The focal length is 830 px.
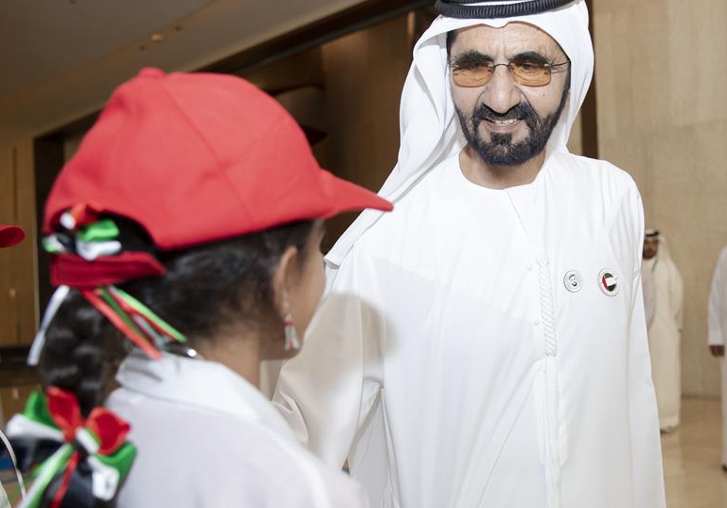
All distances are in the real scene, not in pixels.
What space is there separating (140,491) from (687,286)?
10340 millimetres

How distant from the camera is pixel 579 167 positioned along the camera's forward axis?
6.92ft

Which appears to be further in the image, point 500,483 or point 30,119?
point 30,119

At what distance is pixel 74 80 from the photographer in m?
16.1

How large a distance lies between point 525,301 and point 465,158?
42 cm

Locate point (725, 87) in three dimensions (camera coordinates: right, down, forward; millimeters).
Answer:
(4366, -2002, 10051)

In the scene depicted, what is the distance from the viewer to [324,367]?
1.81 meters

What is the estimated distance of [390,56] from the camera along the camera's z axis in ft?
40.3

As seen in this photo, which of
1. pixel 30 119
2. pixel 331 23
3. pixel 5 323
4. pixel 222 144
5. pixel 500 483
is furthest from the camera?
pixel 5 323

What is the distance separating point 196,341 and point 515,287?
1.03 meters

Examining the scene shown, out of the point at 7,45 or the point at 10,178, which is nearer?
the point at 7,45

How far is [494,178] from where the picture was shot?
205cm

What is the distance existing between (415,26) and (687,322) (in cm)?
525

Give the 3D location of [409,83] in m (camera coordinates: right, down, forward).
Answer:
(0.12, -0.44, 2.14)

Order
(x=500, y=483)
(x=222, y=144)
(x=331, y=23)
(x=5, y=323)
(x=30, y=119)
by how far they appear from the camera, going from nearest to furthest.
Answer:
1. (x=222, y=144)
2. (x=500, y=483)
3. (x=331, y=23)
4. (x=30, y=119)
5. (x=5, y=323)

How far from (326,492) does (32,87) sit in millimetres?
16772

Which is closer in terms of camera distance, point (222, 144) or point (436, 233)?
point (222, 144)

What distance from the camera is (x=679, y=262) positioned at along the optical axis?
34.4 feet

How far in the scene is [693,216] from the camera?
1036 centimetres

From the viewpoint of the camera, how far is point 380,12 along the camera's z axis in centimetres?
1152

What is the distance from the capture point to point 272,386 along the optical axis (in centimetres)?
273

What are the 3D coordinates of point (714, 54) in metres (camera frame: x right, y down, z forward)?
(4.25, -2.42, 10.09)

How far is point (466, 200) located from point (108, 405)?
3.84ft
